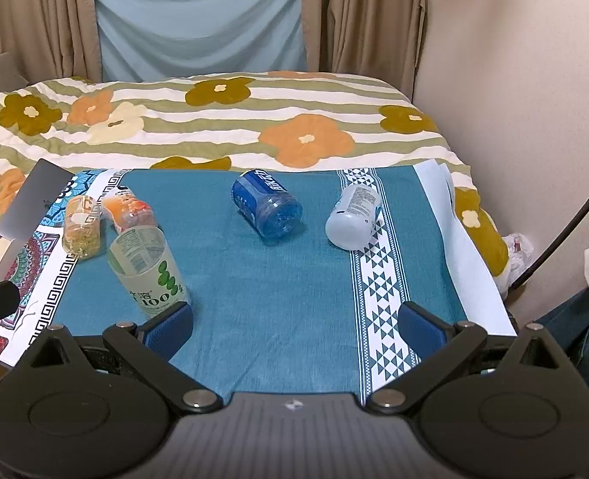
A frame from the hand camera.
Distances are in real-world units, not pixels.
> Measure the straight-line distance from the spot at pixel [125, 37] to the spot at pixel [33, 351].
Around 185.3 cm
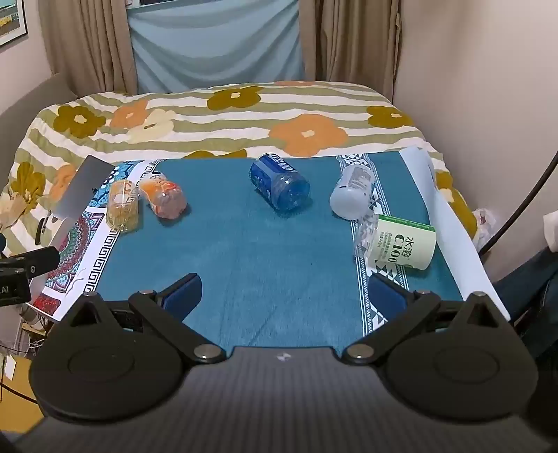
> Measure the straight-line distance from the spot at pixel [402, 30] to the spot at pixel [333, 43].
Around 41.8 cm
